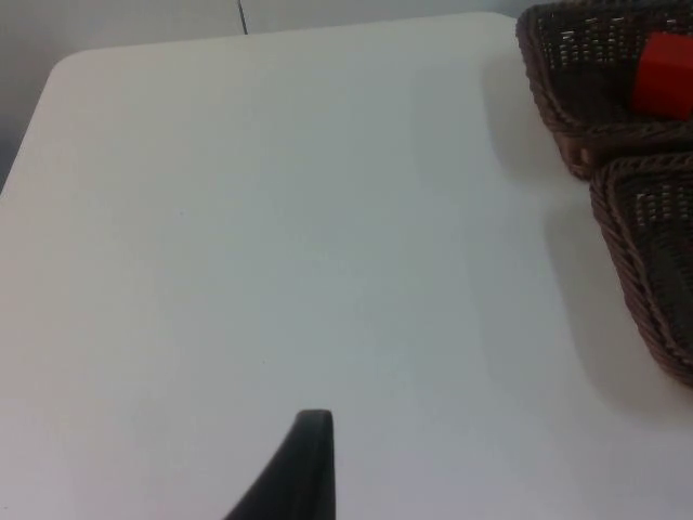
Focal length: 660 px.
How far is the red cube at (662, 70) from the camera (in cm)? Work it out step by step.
Physical span ~ 6.9 cm
Edges: (662, 33), (662, 116)
Span in pixels = 116 - 33 = 83 px
Distance = focal length * physical span / span in pixels = 660 * 6.9 / 83 = 54.9 cm
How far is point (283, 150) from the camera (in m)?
0.614
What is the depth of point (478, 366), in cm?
45.2
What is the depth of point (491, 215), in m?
0.542
